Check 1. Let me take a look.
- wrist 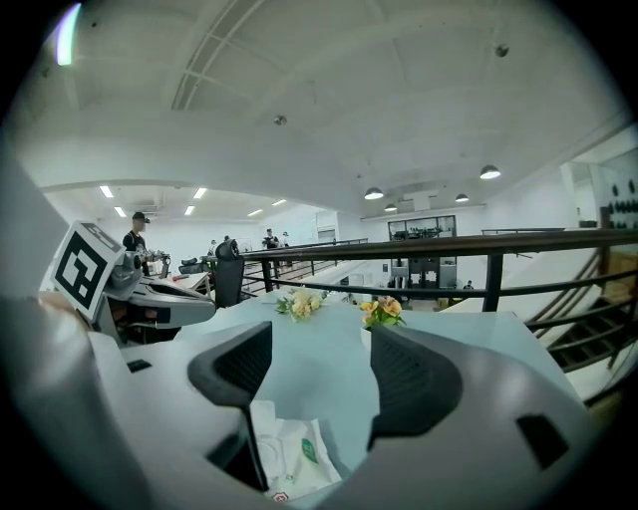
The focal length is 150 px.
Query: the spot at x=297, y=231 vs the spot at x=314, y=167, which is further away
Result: The spot at x=297, y=231
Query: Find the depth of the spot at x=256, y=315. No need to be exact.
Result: ~2 feet
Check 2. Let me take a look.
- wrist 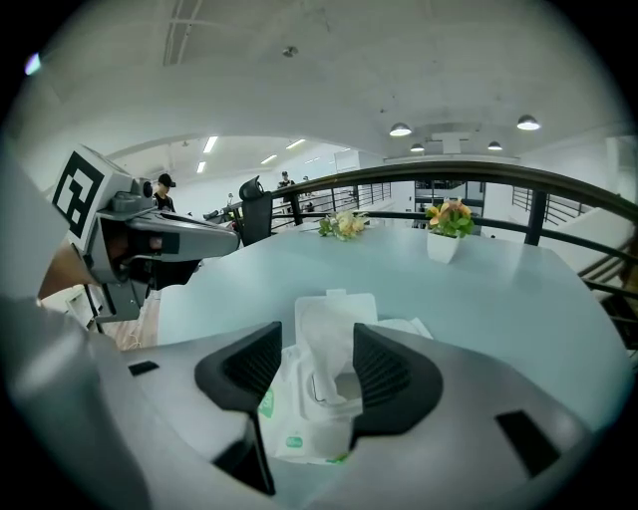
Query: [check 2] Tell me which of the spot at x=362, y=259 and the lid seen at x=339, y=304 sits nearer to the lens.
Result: The lid seen at x=339, y=304
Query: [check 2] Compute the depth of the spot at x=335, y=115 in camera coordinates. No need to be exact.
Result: ~9 feet
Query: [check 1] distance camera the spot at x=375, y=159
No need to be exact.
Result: ~12 feet
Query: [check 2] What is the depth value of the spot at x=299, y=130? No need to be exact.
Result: ~9 feet
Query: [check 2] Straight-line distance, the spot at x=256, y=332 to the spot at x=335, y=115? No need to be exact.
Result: ~14 feet
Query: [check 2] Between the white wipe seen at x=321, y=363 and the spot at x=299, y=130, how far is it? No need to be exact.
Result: ~12 feet
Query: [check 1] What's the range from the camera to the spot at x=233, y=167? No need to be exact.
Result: ~8 feet
